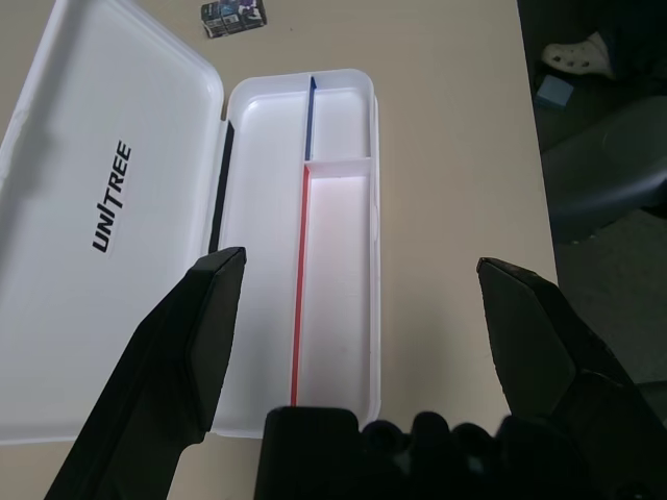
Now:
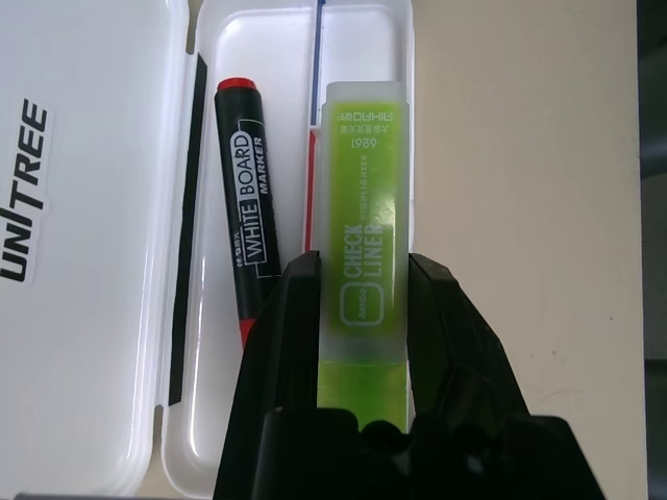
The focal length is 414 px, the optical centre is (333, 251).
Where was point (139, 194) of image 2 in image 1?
[182, 209]
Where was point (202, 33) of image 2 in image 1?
[232, 108]
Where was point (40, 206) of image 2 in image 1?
[120, 206]
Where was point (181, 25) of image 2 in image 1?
[218, 104]
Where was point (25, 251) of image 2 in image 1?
[108, 233]
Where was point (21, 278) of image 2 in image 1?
[104, 250]
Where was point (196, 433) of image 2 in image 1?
hidden
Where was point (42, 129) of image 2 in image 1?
[127, 159]
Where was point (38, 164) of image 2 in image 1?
[122, 179]
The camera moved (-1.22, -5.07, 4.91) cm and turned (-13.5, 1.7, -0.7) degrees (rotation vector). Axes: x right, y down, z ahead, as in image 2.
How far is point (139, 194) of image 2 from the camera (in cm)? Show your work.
Match in image 1: (182, 209)
Lens distortion: small
Corrected for the turn = (182, 209) rotated by (13.5, -1.7, 0.7) degrees = (160, 103)
Disparity in y = 103 − 194 = -91 px
Pixels from centre = 103 − 251 = -148 px
Depth = (focal length × move down − pixels from centre × move ahead) / disparity = (414 × (-5.07) − (-148) × 4.91) / (-91) = (-2098.98 − (-726.68)) / (-91) = -1372.3 / (-91) = 15.1 cm
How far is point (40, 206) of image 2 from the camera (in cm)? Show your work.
Match in image 1: (120, 206)
Lens distortion: small
Corrected for the turn = (120, 206) rotated by (13.5, -1.7, 0.7) degrees = (93, 98)
Disparity in y = 98 − 206 = -108 px
Pixels from centre = 98 − 251 = -153 px
Depth = (focal length × move down − pixels from centre × move ahead) / disparity = (414 × (-5.07) − (-153) × 4.91) / (-108) = (-2098.98 − (-751.23)) / (-108) = -1347.75 / (-108) = 12.5 cm
